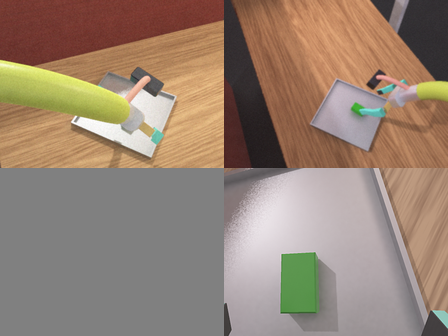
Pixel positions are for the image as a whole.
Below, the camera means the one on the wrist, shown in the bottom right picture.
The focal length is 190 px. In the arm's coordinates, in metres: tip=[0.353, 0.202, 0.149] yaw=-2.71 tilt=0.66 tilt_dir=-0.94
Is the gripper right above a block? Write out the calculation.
Block: at (299, 283)
Going straight down, the gripper lands at: (331, 313)
Gap right in the picture ≈ -0.024 m
Gap up in the picture ≈ 0.023 m
Picture right, in the arm's axes = (cos(yaw), sin(yaw)) = (cos(-2.71), sin(-2.71)) = (-0.908, -0.418)
Picture up, in the arm's axes = (-sin(yaw), cos(yaw)) = (0.418, -0.908)
Move = gap right × picture right + gap up × picture up = -0.024 × (-0.908, -0.418) + 0.023 × (0.418, -0.908) = (0.031, -0.011) m
Target = tip + move = (0.353, 0.202) + (0.031, -0.011) = (0.384, 0.191) m
Length of the move = √(0.031² + (-0.011)²) = 0.033 m
Lined up (within 0.02 m)? 0.033 ≥ 0.02, so no
